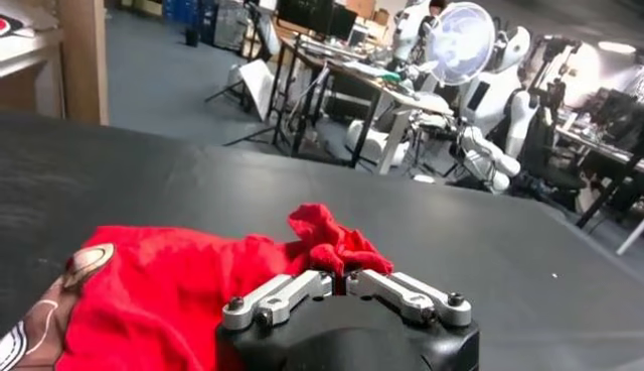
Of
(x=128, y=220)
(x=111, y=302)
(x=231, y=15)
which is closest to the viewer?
(x=111, y=302)

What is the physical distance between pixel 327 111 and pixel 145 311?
3.881 m

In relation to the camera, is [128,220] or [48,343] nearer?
[48,343]

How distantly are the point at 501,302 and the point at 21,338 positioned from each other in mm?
446

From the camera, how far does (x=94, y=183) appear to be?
1.183 feet

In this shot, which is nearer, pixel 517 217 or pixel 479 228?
pixel 479 228

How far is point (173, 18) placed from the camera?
629.9cm

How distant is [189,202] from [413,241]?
29.5 centimetres

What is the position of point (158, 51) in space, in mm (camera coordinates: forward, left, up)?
(4189, 2097, 1716)

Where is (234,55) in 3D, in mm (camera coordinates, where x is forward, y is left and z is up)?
(5361, 1429, 2122)

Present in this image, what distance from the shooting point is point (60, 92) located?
3.018 ft

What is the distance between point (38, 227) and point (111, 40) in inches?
185.58

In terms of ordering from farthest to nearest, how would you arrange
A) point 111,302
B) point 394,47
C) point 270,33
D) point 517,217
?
point 270,33
point 394,47
point 517,217
point 111,302

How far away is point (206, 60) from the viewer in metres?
4.530

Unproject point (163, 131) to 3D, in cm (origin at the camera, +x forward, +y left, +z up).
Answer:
(234.1, 113.3, 39.2)

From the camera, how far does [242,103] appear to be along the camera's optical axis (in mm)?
3302

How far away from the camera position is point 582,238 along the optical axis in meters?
0.658

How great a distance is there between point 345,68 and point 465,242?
163.7 cm

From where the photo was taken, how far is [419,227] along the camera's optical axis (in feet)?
1.631

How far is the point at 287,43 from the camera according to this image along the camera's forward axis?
256.7 cm

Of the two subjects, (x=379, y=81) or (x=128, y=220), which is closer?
(x=128, y=220)

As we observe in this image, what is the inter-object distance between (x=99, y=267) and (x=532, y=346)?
0.415 metres

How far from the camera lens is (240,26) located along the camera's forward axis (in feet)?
17.503
